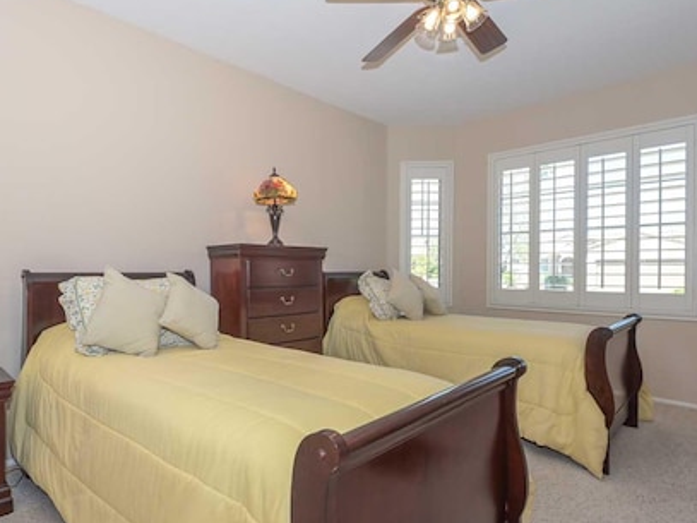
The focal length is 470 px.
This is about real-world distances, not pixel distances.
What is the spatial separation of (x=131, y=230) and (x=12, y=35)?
49.2 inches

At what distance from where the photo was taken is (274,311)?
315cm

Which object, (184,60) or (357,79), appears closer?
(184,60)

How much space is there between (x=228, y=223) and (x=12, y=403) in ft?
6.16

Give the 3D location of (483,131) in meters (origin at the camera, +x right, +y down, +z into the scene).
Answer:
(1.36, -1.36, 5.24)

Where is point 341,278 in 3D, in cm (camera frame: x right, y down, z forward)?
(-10, 16, 429)

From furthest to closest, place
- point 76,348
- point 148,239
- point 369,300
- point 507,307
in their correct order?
point 507,307 > point 369,300 > point 148,239 > point 76,348

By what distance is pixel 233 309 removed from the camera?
3008 millimetres

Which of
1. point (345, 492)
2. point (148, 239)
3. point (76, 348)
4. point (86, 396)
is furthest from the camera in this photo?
point (148, 239)

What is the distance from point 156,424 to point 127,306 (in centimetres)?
94

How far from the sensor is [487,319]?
381 cm

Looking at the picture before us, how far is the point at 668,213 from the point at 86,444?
454 centimetres

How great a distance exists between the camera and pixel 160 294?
2294 millimetres

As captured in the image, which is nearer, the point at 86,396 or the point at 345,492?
the point at 345,492

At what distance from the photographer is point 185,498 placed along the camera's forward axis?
46.0 inches

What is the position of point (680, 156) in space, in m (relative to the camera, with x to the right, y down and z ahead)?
(2.59, -0.83, 4.24)

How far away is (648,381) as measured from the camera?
4389mm

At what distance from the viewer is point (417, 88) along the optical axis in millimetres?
4289

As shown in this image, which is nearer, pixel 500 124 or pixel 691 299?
pixel 691 299

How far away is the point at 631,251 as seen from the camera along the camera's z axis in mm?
4405

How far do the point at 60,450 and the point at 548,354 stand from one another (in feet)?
8.73

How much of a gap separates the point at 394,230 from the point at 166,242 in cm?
282

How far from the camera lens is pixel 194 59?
10.7 ft
